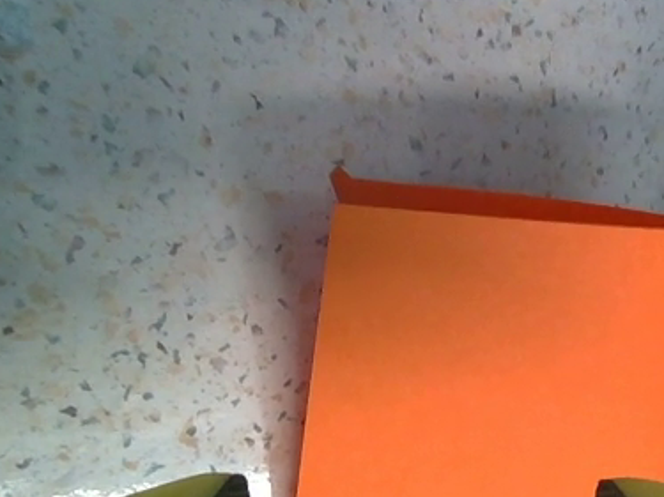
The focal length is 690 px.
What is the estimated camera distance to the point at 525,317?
0.135 metres

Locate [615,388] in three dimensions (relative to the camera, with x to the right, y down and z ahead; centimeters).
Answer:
(6.3, 3.1, 14.7)

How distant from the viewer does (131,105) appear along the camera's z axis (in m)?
0.127

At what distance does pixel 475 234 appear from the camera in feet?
0.412

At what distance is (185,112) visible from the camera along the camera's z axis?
0.131 meters

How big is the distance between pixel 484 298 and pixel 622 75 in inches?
3.74

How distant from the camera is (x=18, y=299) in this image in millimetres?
122

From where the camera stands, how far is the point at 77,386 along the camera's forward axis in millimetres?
129

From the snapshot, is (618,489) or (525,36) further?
(525,36)

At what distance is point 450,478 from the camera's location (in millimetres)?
148

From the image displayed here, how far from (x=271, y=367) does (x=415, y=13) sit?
3.26 inches

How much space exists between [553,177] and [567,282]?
0.053 meters

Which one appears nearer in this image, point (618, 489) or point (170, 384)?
point (618, 489)

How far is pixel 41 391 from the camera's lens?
0.414 ft

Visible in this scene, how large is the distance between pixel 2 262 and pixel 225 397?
0.048 meters

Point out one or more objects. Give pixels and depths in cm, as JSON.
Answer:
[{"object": "paper", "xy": [500, 400], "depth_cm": 14.2}]

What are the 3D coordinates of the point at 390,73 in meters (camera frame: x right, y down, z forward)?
(0.013, -0.038, 0.150)

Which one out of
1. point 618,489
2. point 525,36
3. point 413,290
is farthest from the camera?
point 525,36
